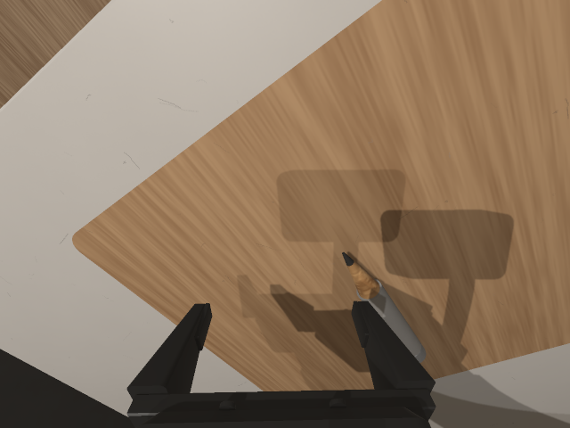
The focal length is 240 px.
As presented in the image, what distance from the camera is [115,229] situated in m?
0.165

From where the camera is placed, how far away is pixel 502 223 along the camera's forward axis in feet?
0.508

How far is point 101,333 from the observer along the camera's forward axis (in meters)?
0.223

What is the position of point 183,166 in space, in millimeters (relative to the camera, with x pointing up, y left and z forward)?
(28, 59, 141)

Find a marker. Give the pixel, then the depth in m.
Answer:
(384, 307), 0.169 m

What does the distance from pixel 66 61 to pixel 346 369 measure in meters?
0.309

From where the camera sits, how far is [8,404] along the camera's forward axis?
331 mm

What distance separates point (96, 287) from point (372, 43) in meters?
0.248

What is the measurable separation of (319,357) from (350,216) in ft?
0.512

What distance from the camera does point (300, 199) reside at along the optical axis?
150 mm

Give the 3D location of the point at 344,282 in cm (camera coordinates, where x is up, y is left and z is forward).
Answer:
(-5.2, -4.5, 18.3)

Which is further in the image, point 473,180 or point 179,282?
point 179,282

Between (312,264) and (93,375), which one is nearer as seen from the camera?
(312,264)

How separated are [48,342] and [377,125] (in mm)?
340

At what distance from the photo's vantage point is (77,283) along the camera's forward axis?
0.629 ft

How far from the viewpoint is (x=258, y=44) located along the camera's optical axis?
0.112m

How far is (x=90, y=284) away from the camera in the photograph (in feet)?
0.629
